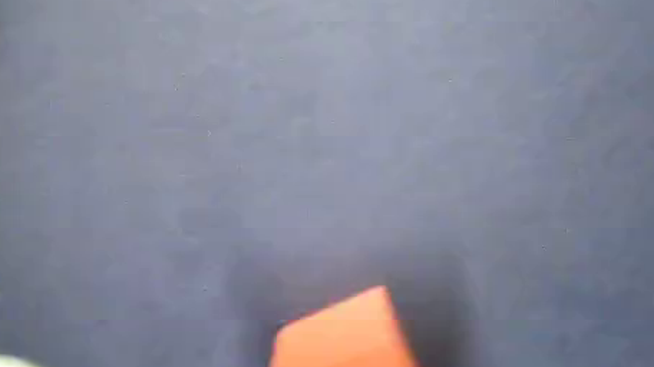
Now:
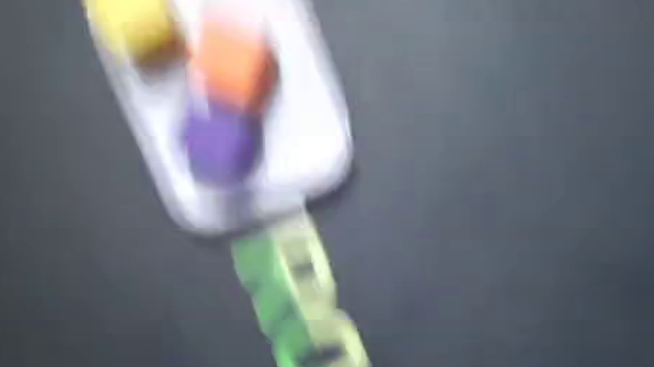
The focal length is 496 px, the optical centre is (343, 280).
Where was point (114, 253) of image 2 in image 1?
out of view
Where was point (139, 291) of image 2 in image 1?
out of view
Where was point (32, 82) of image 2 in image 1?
out of view
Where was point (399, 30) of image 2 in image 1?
out of view
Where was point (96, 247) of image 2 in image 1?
out of view
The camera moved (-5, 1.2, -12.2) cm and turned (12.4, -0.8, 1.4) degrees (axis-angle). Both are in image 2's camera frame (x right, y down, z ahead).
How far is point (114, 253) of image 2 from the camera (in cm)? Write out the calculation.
Same point in image 1: out of view, so can't triangulate
Estimated depth ≈ 23.0 cm
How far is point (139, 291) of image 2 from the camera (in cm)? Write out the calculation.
Same point in image 1: out of view, so can't triangulate
Estimated depth ≈ 23.2 cm
